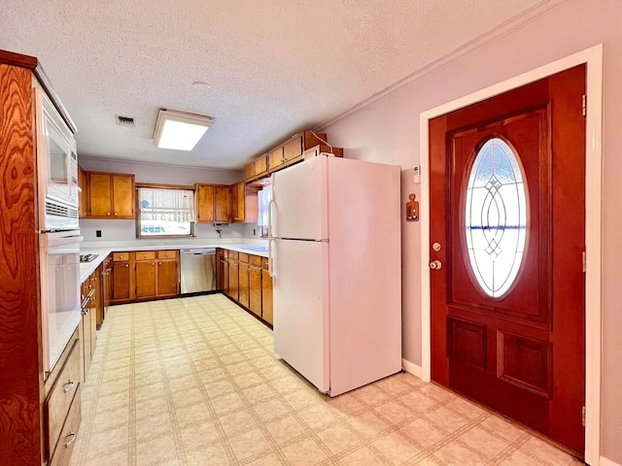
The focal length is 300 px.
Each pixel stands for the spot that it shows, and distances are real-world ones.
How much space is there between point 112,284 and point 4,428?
426 cm

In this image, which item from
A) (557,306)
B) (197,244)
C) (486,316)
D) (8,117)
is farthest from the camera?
(197,244)

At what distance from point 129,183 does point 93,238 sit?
1132 millimetres

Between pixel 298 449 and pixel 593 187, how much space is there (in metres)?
2.07

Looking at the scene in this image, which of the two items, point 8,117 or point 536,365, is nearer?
point 8,117

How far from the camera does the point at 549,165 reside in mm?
1665

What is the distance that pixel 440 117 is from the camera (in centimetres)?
223

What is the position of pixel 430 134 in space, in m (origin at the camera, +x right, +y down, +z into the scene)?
(0.92, -0.76, 2.31)

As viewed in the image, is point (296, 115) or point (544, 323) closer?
point (544, 323)

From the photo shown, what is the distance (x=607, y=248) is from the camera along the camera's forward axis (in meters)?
1.48

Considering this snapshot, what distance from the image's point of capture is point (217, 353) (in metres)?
2.95

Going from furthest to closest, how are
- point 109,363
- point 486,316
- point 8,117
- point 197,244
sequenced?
1. point 197,244
2. point 109,363
3. point 486,316
4. point 8,117

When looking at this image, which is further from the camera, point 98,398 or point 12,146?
point 98,398

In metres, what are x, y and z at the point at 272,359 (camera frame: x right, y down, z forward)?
(-0.36, 1.20, 2.82)

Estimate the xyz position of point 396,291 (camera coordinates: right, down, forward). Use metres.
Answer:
(0.71, 0.49, 2.51)

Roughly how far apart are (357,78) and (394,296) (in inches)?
71.7

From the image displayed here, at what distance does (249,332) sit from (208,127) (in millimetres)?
2443

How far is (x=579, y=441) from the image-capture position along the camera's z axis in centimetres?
157

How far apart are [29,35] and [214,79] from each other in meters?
1.12

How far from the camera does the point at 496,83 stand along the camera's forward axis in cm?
190

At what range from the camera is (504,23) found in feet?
5.87

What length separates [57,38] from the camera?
190cm

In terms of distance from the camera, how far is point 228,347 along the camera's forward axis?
312cm
